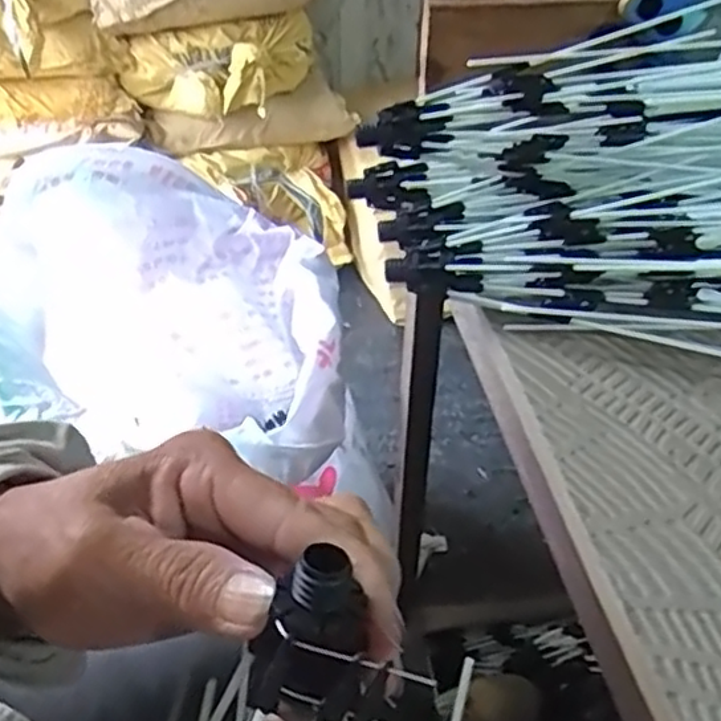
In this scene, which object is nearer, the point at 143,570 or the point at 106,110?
the point at 143,570

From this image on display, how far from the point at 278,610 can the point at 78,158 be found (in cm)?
73.6

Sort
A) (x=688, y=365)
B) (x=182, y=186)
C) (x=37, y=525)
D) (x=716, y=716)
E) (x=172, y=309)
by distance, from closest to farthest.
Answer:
(x=37, y=525), (x=716, y=716), (x=688, y=365), (x=182, y=186), (x=172, y=309)

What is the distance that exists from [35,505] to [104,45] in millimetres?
1525

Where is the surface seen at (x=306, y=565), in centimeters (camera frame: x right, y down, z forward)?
(-1.3, 4.9, 18.7)

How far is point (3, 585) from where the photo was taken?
22.5 cm

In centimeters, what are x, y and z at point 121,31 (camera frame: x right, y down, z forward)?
(-46.9, -64.4, 150.7)

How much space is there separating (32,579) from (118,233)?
75.4cm

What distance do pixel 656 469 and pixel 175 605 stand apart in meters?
0.23

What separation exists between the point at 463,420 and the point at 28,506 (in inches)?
53.22

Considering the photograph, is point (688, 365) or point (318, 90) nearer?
point (688, 365)

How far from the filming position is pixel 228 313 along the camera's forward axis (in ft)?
3.52

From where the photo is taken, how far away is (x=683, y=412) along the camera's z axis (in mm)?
370

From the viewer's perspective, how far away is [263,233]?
2.897ft

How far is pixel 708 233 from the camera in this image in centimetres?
38.8

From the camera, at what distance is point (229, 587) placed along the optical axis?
19.9 centimetres

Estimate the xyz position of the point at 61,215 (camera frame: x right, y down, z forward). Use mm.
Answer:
(-352, -170, 906)

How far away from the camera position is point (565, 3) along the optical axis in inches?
22.73

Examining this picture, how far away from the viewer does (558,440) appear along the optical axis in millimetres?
351

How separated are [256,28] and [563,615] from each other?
126.8 cm

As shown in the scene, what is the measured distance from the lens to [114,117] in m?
1.61

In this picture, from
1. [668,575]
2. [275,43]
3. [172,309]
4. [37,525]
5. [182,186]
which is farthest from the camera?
[275,43]
